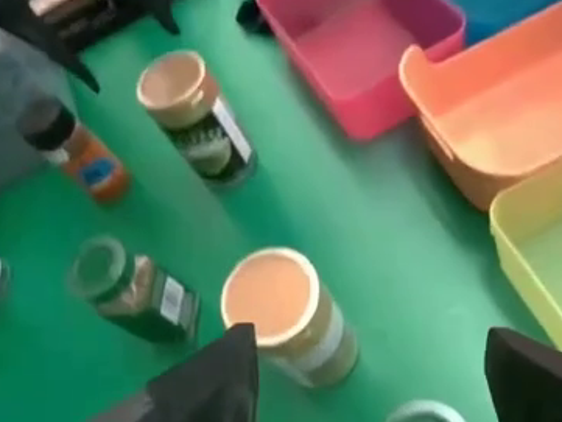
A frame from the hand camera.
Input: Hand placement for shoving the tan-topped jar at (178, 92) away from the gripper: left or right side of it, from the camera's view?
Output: right
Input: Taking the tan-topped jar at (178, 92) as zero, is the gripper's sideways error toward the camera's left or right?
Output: right
